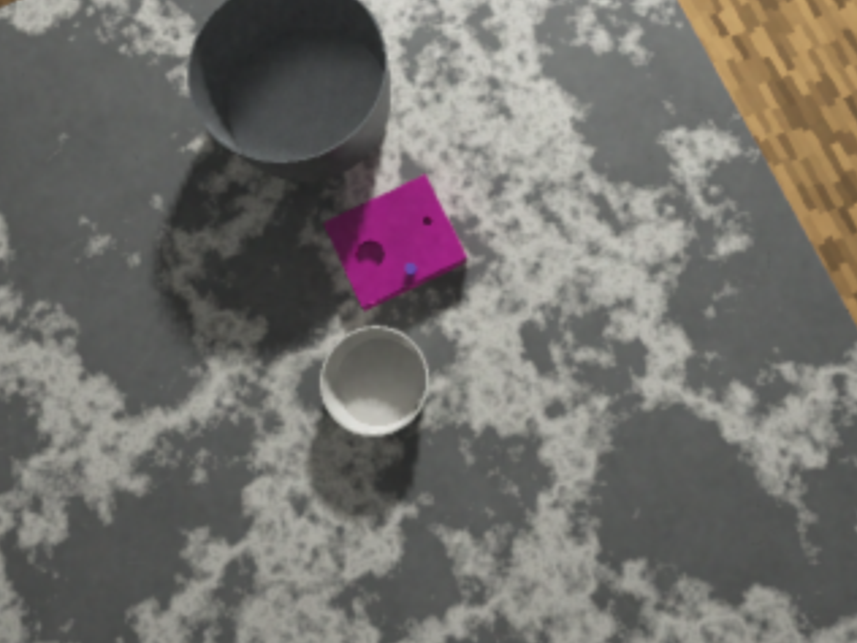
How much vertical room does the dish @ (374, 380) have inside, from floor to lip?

about 1 inch

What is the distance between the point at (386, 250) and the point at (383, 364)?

about 3 inches

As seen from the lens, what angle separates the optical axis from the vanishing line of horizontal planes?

about 81 degrees

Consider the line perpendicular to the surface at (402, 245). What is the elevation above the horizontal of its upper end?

about 90 degrees

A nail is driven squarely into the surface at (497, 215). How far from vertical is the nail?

about 0 degrees

